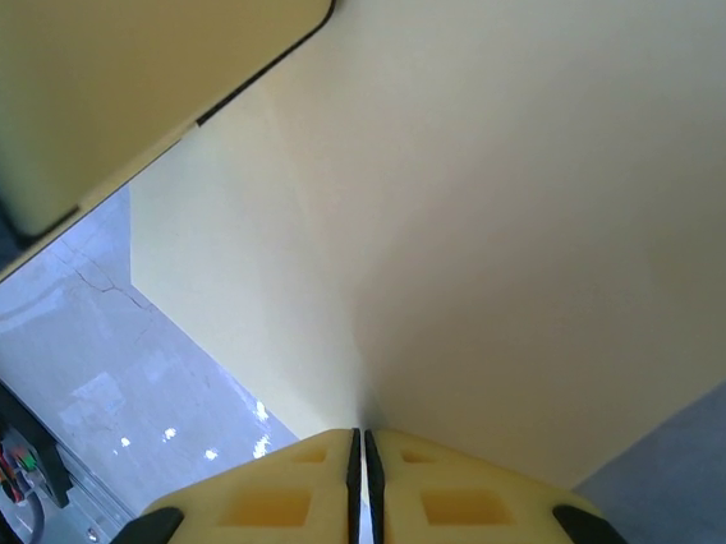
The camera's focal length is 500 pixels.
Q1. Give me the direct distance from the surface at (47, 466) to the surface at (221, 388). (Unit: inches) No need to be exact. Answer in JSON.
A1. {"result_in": 9}

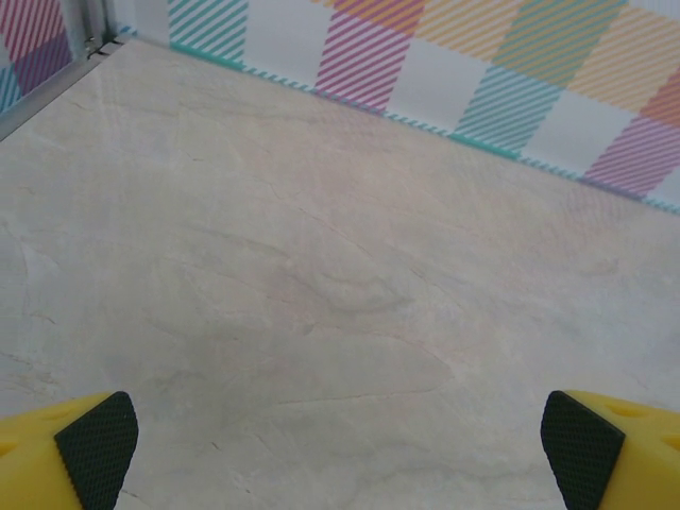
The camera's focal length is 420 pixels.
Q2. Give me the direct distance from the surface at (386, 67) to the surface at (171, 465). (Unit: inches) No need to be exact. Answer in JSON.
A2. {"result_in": 17}

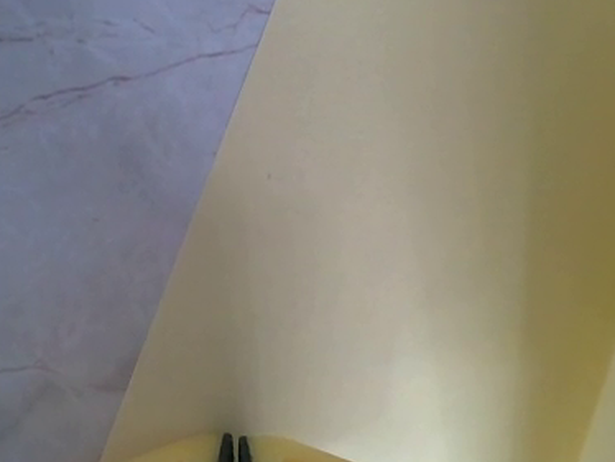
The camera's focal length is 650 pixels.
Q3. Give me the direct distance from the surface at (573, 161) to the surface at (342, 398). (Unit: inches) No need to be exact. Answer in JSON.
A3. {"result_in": 2}

